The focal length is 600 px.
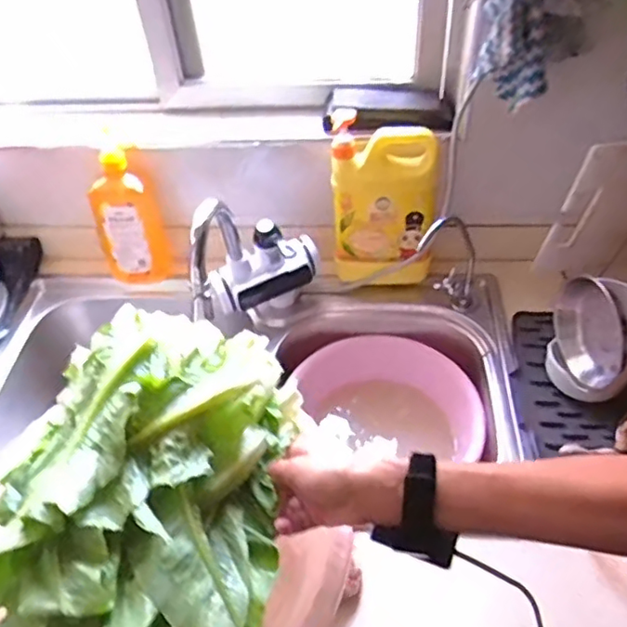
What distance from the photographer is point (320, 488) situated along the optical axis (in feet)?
1.530

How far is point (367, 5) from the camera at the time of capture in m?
0.950

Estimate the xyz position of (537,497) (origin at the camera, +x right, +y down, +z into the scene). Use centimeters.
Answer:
(16.1, 13.2, 43.1)

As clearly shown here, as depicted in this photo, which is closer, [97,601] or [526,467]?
[97,601]

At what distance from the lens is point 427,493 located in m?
0.453

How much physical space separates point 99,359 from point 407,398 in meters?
0.579

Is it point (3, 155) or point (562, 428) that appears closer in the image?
point (562, 428)

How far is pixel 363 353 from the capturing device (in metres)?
0.977

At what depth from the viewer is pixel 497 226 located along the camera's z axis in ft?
3.139

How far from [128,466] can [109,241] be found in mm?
576

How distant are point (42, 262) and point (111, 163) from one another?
0.284 metres

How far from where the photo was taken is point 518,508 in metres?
0.438

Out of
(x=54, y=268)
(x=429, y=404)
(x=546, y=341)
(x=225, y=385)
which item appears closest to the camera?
(x=225, y=385)

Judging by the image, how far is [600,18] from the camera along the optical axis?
26.24 inches

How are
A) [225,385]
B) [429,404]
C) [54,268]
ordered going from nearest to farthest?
[225,385] < [429,404] < [54,268]

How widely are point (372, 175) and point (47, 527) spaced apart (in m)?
0.611

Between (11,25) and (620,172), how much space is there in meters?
0.881

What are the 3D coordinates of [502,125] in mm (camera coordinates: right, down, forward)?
(270, -267, 855)

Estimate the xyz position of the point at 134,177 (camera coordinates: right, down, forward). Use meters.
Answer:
(-0.272, -0.206, 0.909)

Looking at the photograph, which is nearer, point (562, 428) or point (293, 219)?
point (562, 428)

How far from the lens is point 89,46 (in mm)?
897

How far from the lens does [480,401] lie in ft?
2.873

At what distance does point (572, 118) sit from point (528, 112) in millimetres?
63
